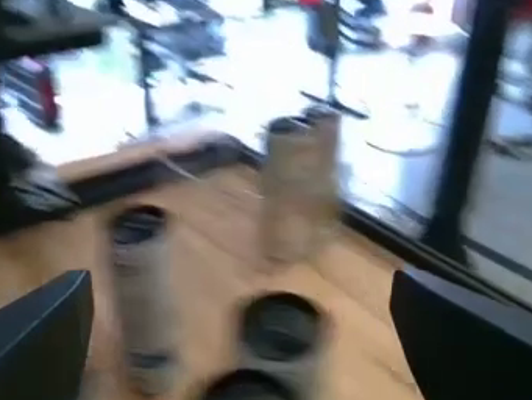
1. How far ahead of the fingertips is the can at (138, 227), measured along the gripper's pointing direction? Use cm.
24.5
2. Should the TCP slide left or right to align with the can at (138, 227)?
left
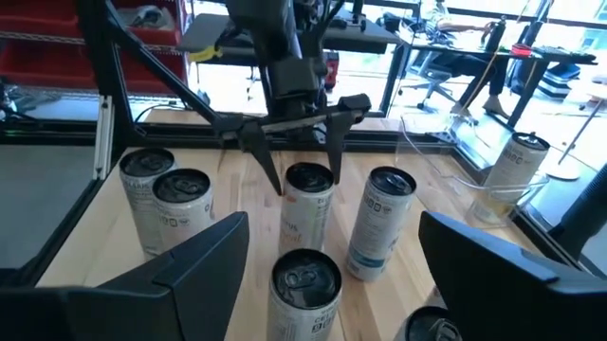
3. How far ahead of the fingertips is the soda can at (308, 176), measured along the gripper's pointing direction? Use cm.
21.3
4. Should the TCP slide left or right to align with the black-topped can at (182, 189)?
left
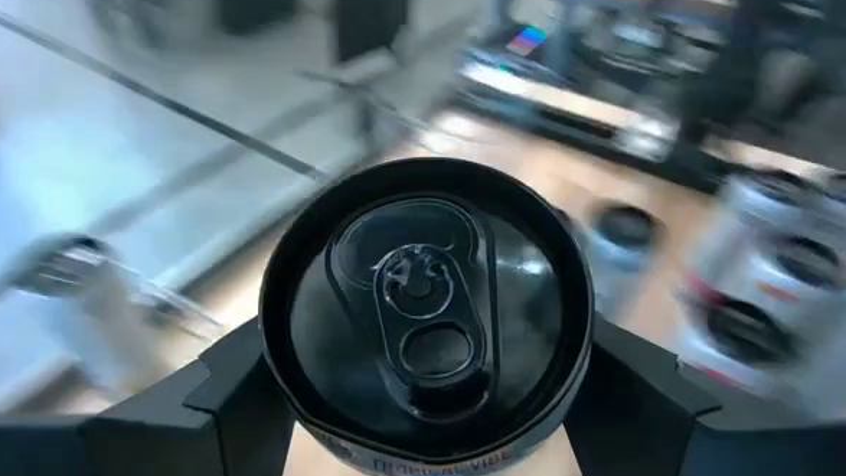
5. How far ahead of the fingertips is the soda can at (764, 194), measured along the gripper's pointing direction? Use cm.
28.9
6. Should the TCP slide left or right to align with the soda can at (764, 194)?
right
